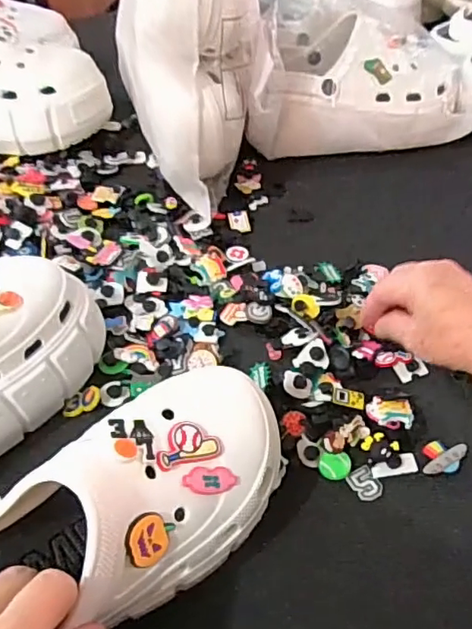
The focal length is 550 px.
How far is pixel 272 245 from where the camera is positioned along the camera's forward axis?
0.575m

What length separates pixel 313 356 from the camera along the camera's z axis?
0.445 meters

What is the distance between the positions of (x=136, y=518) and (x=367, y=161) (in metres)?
0.548

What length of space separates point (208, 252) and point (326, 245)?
0.123 meters

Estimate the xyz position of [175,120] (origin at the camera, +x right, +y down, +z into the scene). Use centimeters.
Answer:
(-4.9, -16.7, 53.9)

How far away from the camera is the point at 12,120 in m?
0.646

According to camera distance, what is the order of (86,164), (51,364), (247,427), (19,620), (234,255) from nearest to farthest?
(19,620), (247,427), (51,364), (234,255), (86,164)

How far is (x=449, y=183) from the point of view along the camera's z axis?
2.115ft

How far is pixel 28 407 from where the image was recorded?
1.311 feet

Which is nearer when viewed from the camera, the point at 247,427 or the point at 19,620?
the point at 19,620

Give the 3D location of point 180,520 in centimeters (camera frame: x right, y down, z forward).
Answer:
(-2.9, 11.0, 28.4)

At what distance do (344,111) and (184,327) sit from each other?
1.084 feet

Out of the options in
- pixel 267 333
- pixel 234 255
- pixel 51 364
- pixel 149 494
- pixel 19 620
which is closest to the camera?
pixel 19 620

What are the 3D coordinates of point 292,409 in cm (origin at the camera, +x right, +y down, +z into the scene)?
(4.5, 7.6, 42.1)

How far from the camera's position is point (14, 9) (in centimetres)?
75.2

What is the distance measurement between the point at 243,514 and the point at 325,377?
0.165m

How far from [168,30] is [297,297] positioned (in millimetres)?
236

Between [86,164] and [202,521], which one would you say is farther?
[86,164]

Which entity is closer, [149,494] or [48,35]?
[149,494]

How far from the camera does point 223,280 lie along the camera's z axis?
1.753 feet

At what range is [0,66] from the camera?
646 mm

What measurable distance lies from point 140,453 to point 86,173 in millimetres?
450

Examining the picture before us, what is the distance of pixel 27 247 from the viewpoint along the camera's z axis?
0.563 metres
